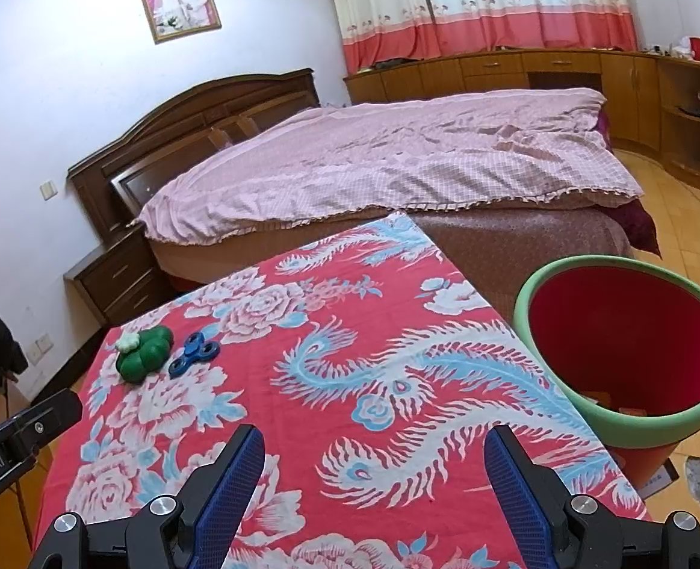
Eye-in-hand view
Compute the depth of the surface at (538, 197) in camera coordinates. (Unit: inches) 26.1 inches
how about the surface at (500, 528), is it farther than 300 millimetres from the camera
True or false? False
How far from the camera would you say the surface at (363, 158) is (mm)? 1255 millimetres
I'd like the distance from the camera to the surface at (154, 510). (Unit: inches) 2.5 inches
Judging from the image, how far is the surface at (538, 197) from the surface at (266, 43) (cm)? 273.9 centimetres
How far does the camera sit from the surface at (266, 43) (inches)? 97.6 inches
